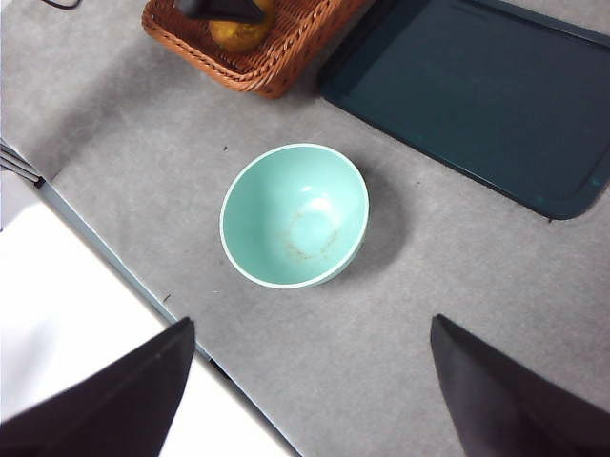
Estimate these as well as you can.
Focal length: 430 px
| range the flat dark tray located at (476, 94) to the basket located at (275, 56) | 0.179 meters. |
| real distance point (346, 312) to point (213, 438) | 0.144 meters. |
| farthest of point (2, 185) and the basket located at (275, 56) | Point (2, 185). |
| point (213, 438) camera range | 0.341 meters. |
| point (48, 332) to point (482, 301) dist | 0.400 meters. |
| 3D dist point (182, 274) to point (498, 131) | 0.307 meters. |
